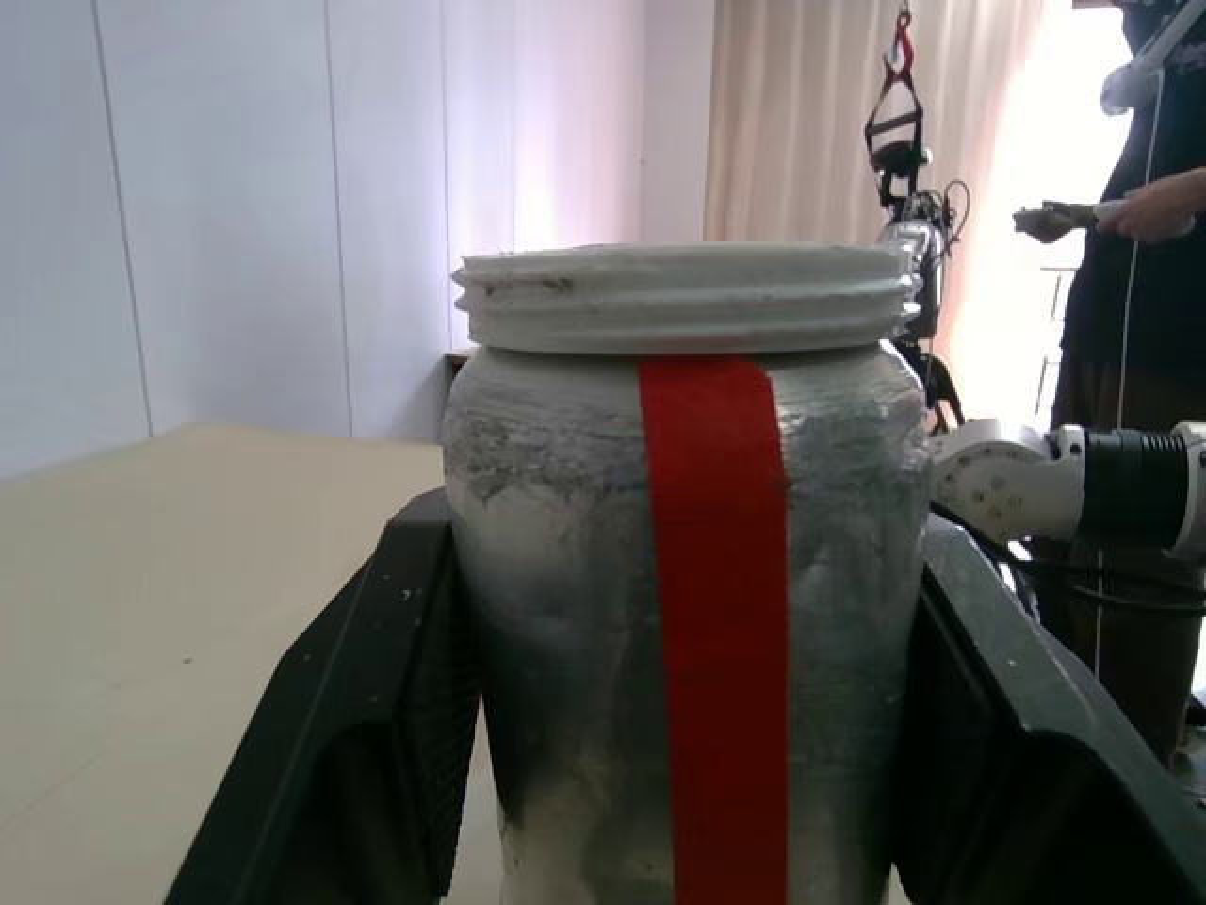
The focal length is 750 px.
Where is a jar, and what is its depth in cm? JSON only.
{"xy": [679, 568], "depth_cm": 5.8}
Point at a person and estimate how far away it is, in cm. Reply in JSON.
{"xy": [1131, 210], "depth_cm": 90.8}
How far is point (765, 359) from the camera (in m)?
0.06
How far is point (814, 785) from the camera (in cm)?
6.4
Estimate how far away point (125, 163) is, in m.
0.71
